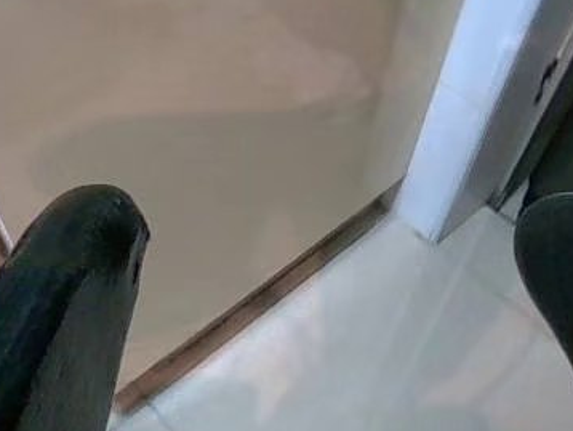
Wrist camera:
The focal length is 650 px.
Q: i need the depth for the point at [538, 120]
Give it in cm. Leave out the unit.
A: 97
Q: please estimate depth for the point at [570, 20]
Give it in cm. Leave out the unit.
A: 80
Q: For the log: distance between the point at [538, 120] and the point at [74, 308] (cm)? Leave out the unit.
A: 100
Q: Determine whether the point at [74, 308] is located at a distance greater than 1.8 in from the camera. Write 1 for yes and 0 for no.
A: 1
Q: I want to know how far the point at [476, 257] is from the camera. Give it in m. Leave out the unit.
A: 1.06
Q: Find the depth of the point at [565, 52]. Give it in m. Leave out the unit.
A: 0.85
